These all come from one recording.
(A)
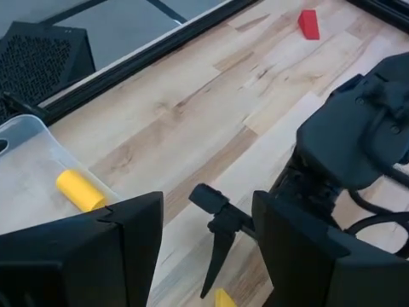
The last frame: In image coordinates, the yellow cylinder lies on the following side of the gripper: left.
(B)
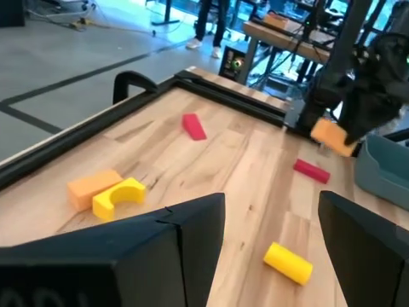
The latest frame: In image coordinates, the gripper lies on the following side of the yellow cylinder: left.
